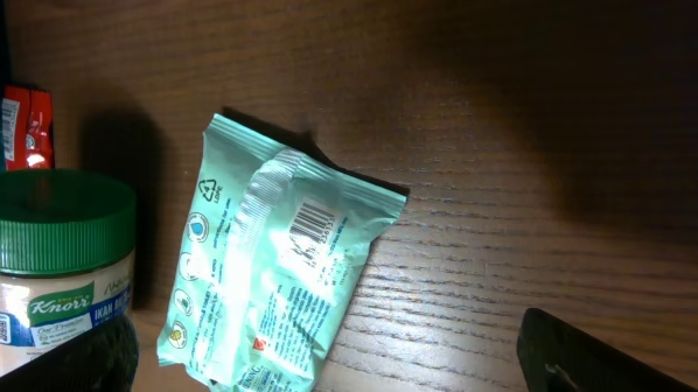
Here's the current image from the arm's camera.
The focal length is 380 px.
### Setting something down next to the mint-green packet at (286,221) but not between the mint-green packet at (286,221) and the green-lidded Knorr jar, which side of the mint-green packet at (286,221) should it go, left or right?
right

### If this shot were displayed unmirrored, unlike a selfie preview, is the mint-green packet at (286,221) on the right or left of the green-lidded Knorr jar?
right

